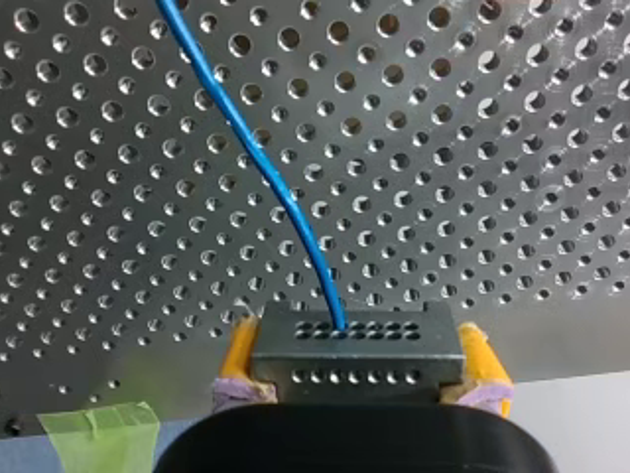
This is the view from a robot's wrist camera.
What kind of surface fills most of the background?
It is a grey metal sheet covered in rows of round holes.

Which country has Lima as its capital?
Lima is the capital of Peru.

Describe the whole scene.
A shiny grey metal sheet with many round holes fills most of the view, and a blue cable runs across it from the top down to a dark grey block with holes. Yellow-orange fingers with pale purple patches are on either side of the block, and a rounded black shape is at the bottom. A piece of green tape is at the lower left, and a plain pale area shows at the lower right.

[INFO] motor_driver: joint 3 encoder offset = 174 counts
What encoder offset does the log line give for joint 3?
174 counts

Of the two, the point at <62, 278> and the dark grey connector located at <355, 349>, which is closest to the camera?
dark grey connector located at <355, 349>

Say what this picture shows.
A dark grey block with small holes sits between two yellow-orange gripper fingers, with a blue cable running up from it across a metal sheet full of holes.

